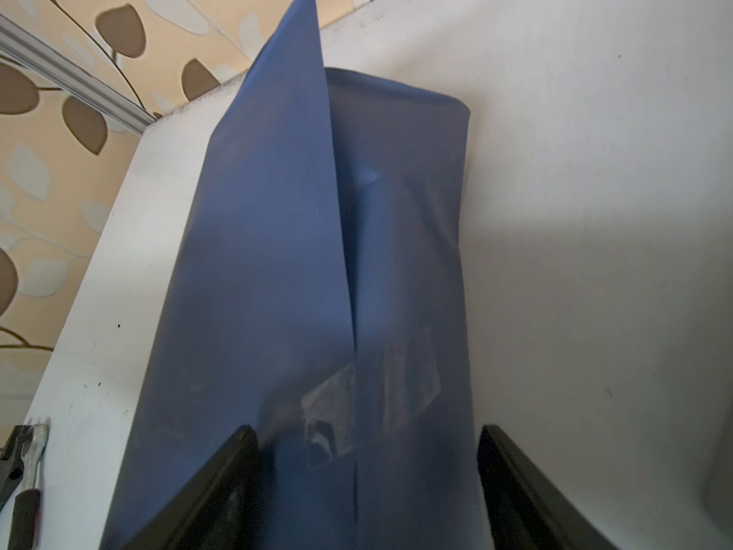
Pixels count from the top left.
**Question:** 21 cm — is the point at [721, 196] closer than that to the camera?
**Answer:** Yes

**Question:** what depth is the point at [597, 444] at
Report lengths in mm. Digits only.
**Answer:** 114

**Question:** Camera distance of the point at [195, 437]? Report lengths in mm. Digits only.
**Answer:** 109

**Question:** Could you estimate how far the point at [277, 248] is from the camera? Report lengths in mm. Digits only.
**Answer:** 111

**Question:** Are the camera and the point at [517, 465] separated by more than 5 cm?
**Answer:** Yes

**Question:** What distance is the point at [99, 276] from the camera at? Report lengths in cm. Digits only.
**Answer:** 45.1

